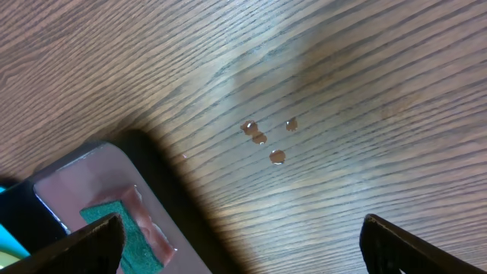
TCP lateral offset to the green sponge located at column 139, row 262 ... 10 cm to the left
the green sponge located at column 139, row 262 forward offset from the fingertips along the gripper's pointing direction ... 10 cm
the green sponge located at column 139, row 262 above/below tool axis (wrist cam) ... 15 cm down
